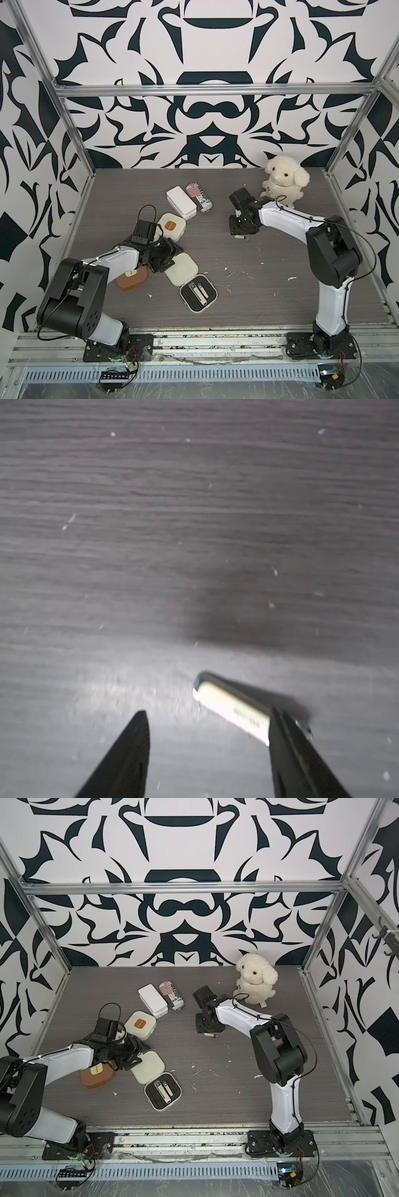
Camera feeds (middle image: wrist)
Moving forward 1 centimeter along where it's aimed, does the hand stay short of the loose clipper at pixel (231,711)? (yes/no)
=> yes
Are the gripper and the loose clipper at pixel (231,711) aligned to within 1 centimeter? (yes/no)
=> no
